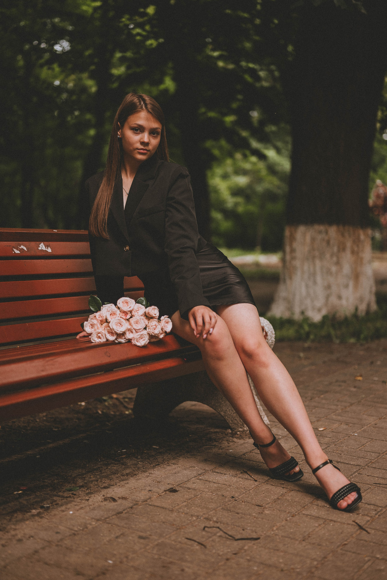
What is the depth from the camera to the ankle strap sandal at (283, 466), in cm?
264.0
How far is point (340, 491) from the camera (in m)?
2.356
